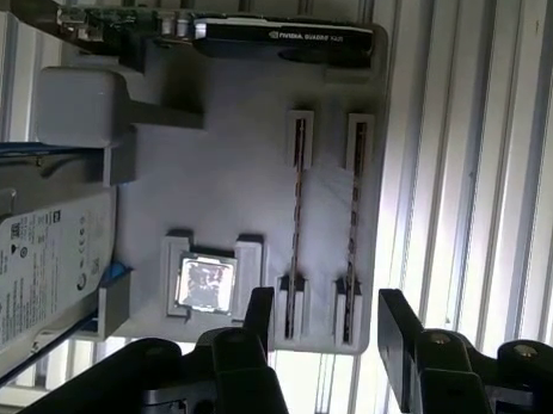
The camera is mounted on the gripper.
In a mirror-image copy of the picture, is the processor chip @ (207, 277) farther right than the hard drive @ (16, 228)?
(a) no
(b) yes
(a)
Which way must the camera pan, left or right, for the hard drive to arrive at the middle of the frame?
(a) right
(b) left
(b)
